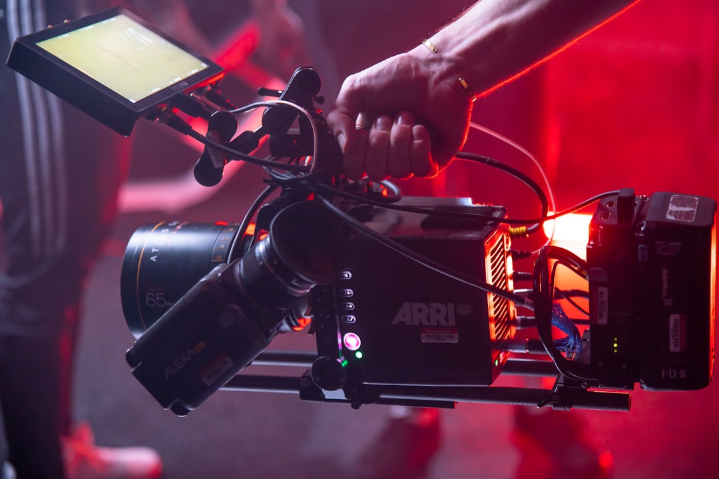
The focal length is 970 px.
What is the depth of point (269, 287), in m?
0.709
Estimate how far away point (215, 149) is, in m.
0.750
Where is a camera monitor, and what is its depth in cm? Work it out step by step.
Pixel: (110, 66)
Edges: (9, 56), (218, 78)
Size in pixels = sqrt((218 - 9)^2 + (78 - 56)^2) = 210 px
Physical size: about 17.1 cm
Depth = focal length * physical size / size in pixels = 970 * 17.1 / 210 = 79.0 cm
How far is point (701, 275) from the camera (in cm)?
66.3
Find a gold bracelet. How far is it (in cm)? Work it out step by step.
Pixel: (461, 79)
Edges: (424, 38), (476, 99)
Size in pixels = sqrt((476 - 424)^2 + (99 - 38)^2) = 80 px
Physical size: about 6.7 cm
Depth = focal length * physical size / size in pixels = 970 * 6.7 / 80 = 81.2 cm
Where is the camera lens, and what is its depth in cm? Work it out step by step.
Pixel: (169, 265)
Edges: (123, 306), (225, 224)
Size in pixels = sqrt((225 - 123)^2 + (306 - 224)^2) = 131 px
Physical size: about 10.9 cm
Depth = focal length * physical size / size in pixels = 970 * 10.9 / 131 = 80.7 cm
